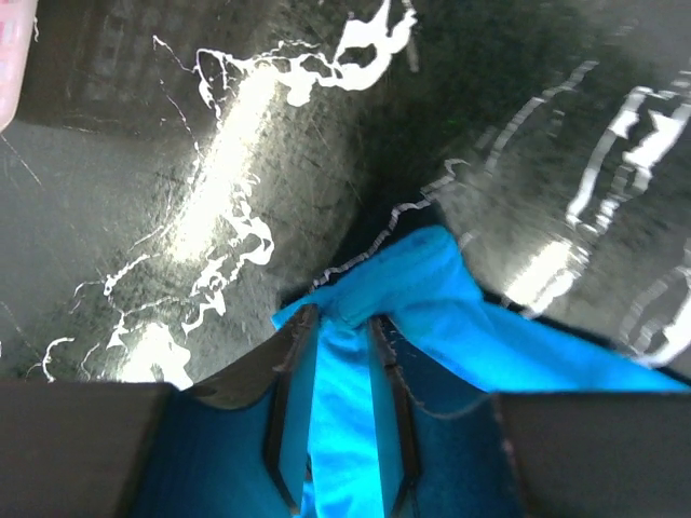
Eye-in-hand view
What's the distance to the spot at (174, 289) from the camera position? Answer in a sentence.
It's 16.1 cm away.

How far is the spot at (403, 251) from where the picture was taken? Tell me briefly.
Looks like 14.1 cm.

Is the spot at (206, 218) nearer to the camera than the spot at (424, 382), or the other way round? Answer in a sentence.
The spot at (424, 382) is closer to the camera.

